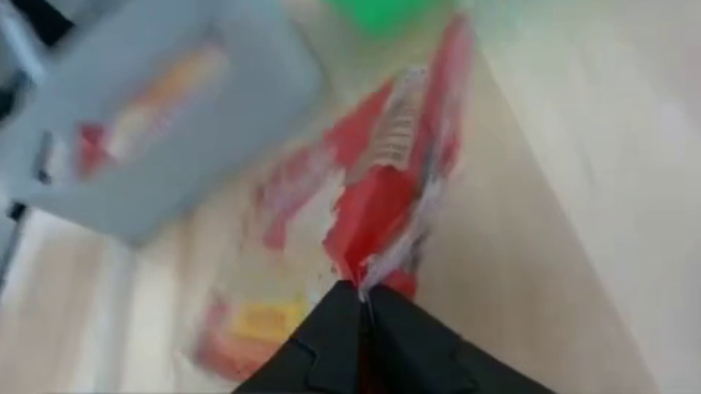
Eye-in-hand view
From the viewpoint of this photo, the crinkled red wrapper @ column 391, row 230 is 11.1 cm away.
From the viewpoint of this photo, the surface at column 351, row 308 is 8.8 cm away.
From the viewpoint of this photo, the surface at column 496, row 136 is 20.4 cm away.
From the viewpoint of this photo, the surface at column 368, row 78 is 26.9 cm away.
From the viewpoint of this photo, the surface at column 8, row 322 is 34.9 cm away.
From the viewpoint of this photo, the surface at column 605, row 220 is 16.5 cm away.
